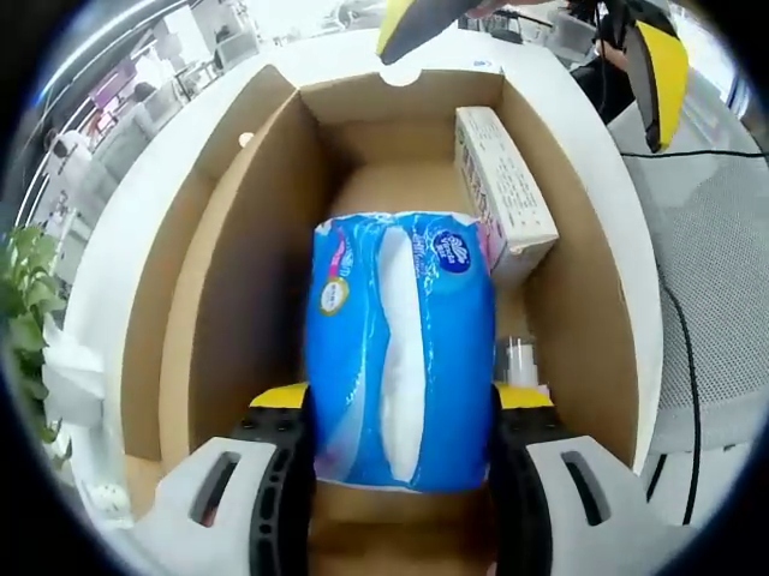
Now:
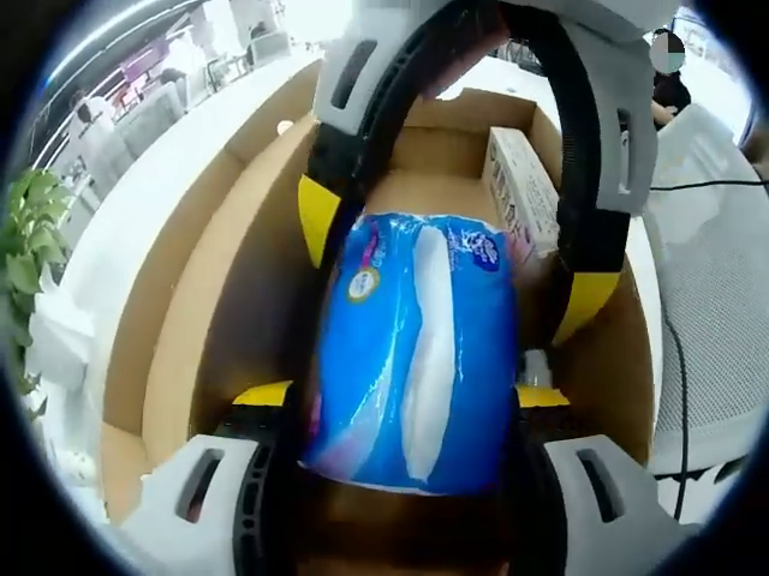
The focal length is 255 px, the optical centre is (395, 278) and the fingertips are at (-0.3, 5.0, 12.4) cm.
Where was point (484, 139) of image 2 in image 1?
[452, 122]
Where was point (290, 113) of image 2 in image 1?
[249, 123]
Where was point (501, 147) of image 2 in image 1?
[468, 129]
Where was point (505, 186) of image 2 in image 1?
[474, 173]
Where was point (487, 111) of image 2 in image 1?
[450, 91]
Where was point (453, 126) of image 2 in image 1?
[415, 113]
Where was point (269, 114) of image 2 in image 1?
[229, 127]
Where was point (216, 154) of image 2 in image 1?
[189, 172]
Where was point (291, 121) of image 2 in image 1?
[251, 132]
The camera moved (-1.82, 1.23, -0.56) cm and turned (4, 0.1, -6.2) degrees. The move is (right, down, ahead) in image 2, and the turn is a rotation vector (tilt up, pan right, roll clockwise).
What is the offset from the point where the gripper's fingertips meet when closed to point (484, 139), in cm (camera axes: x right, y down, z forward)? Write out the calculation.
Match in image 1: (452, 122)
Lens distortion: too large to triangulate
Depth ≈ 17.9 cm
Right of the camera ≈ 7.4 cm
Down from the camera ≈ -11.5 cm
Offset = (right, down, depth) - fingertips = (7.4, -11.5, 17.9) - (-0.3, 5.0, 12.4) = (7.7, -16.5, 5.5) cm
If I closed now, would that point be between the fingertips? no
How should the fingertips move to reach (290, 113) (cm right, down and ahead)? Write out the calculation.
Match in image 1: (249, 123)
Lens distortion: too large to triangulate
Depth ≈ 18.0 cm
Right of the camera ≈ -9.5 cm
Down from the camera ≈ -14.9 cm
Offset = (right, down, depth) - fingertips = (-9.5, -14.9, 18.0) - (-0.3, 5.0, 12.4) = (-9.2, -19.9, 5.6) cm
If I closed now, would that point be between the fingertips? no
